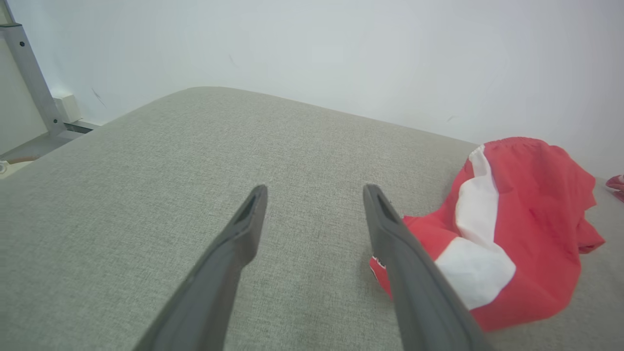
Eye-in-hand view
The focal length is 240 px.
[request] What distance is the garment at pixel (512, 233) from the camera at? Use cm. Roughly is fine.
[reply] 19 cm
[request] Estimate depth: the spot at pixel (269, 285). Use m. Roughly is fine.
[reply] 0.18 m
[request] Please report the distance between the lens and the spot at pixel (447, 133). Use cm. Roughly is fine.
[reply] 64 cm
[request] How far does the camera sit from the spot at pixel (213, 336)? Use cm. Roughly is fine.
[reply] 6 cm
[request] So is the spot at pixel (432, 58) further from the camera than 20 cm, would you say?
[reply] Yes
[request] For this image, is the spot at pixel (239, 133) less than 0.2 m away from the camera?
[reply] No
